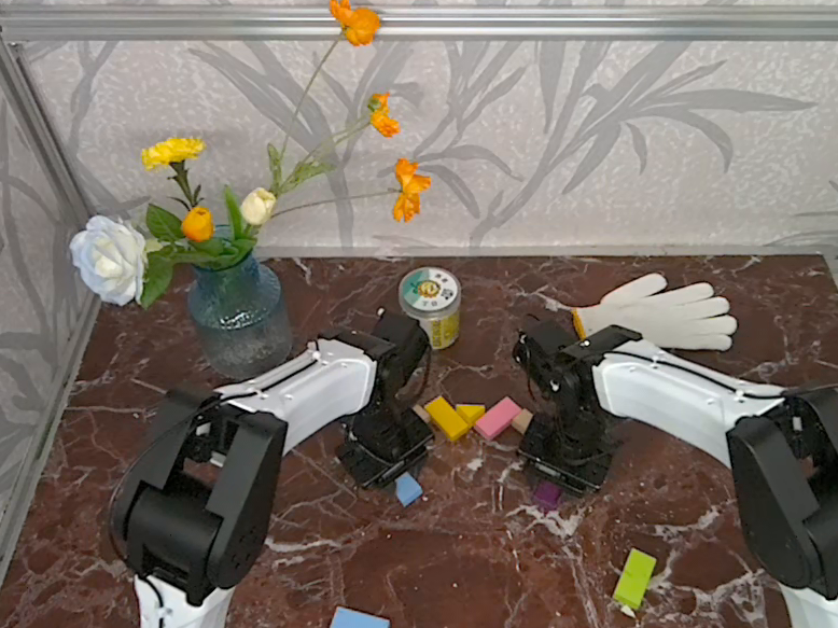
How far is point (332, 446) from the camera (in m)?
1.021
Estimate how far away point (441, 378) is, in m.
1.089
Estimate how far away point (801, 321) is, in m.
1.156
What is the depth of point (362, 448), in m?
0.815
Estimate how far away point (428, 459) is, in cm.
90.1
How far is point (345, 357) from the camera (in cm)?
71.9
